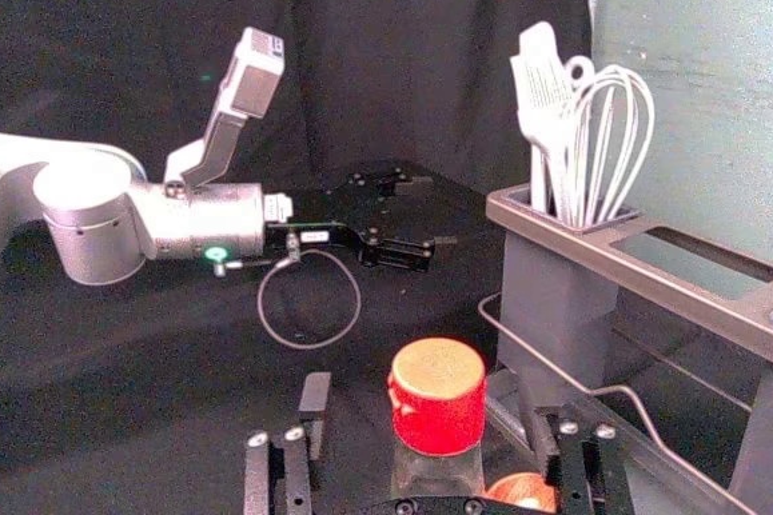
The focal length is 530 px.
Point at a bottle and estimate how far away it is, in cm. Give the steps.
Pixel: (437, 380)
Opposite edges: (393, 418), (483, 415)
Apparent size = √((483 - 393)² + (418 - 415)²) = 90 px
True size ≈ 2.8 cm
Distance from the camera = focal length × true size / apparent size = 530 × 2.8 / 90 = 16.5 cm
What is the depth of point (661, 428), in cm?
35.9
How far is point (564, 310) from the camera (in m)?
0.29
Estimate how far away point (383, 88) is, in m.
0.87
